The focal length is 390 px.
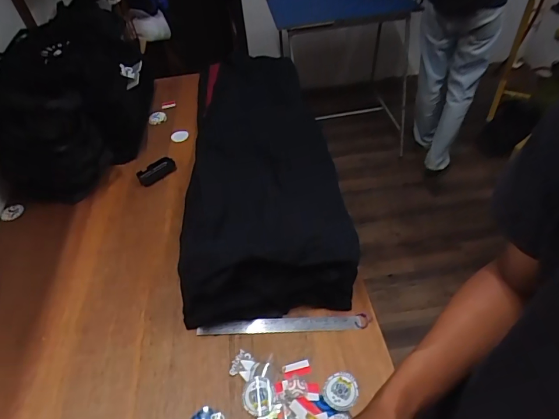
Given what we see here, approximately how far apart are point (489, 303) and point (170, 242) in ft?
2.326

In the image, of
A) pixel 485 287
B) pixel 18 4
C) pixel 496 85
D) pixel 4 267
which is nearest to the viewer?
pixel 485 287

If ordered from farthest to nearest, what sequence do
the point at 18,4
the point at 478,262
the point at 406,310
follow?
the point at 478,262 > the point at 406,310 > the point at 18,4

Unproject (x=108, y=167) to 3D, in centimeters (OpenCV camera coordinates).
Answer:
(-50.3, -12.2, 115.0)

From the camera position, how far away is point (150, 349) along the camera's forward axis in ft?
2.534

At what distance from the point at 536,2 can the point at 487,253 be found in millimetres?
1516

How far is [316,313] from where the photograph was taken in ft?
2.620

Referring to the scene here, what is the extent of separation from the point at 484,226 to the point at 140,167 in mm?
1668

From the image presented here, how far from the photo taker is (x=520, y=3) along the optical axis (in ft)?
7.273

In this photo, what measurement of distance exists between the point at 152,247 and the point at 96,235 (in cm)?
16.6

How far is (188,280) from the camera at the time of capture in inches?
27.38

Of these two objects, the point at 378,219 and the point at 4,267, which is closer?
the point at 4,267

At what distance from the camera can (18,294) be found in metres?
0.909

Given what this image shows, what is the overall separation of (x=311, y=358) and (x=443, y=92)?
1874 mm

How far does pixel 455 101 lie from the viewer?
2.076 metres

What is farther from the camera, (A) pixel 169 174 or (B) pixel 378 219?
(B) pixel 378 219

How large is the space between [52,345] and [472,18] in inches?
84.17

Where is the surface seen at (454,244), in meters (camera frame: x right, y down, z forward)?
(0.857, 0.170, 1.914)

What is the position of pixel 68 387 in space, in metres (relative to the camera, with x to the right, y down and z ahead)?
(-0.394, 0.332, 0.730)

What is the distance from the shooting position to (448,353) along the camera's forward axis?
42.2 cm

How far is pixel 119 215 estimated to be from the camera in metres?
1.021

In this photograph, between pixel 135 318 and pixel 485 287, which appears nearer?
pixel 485 287

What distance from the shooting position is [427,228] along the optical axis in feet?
6.578
